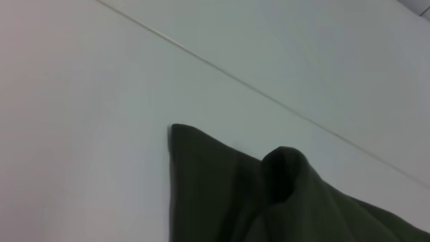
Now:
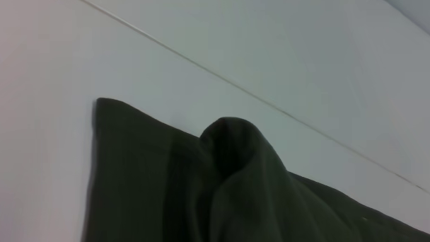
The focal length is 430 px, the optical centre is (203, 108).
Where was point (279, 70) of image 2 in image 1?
[329, 94]
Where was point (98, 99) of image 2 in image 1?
[173, 125]
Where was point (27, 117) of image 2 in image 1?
[116, 141]
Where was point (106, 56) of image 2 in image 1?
[176, 84]
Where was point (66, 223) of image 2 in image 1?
[155, 240]
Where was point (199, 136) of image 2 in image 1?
[260, 160]
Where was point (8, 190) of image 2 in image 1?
[106, 209]
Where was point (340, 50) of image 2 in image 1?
[385, 73]
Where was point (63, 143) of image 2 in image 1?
[147, 165]
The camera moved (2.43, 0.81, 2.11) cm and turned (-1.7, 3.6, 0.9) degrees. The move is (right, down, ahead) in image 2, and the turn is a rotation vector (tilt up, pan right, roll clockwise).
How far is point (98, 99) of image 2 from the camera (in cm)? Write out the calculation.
Same point in image 1: (173, 125)
Lens distortion: small
Corrected for the turn = (173, 125) rotated by (1.7, -3.6, -0.9) degrees = (146, 113)
Disparity in x = 146 - 98 = 48 px
Pixels from centre = 146 - 203 = -57 px
Depth = (focal length · move right - pixels from centre · move ahead) / disparity = (430 · 2.43 - (-57) · 2.11) / 48 = (1044.9 - (-120.27)) / 48 = 1165.17 / 48 = 24.3 cm
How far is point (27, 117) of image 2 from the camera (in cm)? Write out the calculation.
Same point in image 1: (116, 141)
Lens distortion: small
Corrected for the turn = (116, 141) rotated by (1.7, -3.6, -0.9) degrees = (88, 130)
Disparity in x = 88 - 27 = 61 px
Pixels from centre = 88 - 203 = -115 px
Depth = (focal length · move right - pixels from centre · move ahead) / disparity = (430 · 2.43 - (-115) · 2.11) / 61 = (1044.9 - (-242.65)) / 61 = 1287.55 / 61 = 21.1 cm
